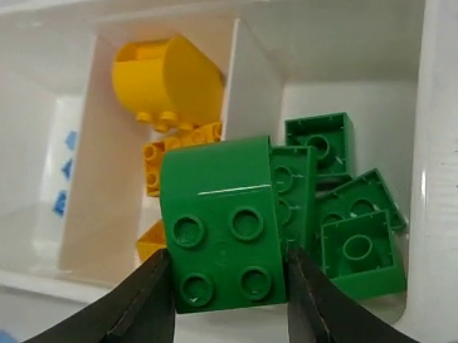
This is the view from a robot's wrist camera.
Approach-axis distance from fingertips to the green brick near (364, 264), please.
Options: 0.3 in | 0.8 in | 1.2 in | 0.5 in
1.2 in
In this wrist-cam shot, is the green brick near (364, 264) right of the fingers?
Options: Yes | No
Yes
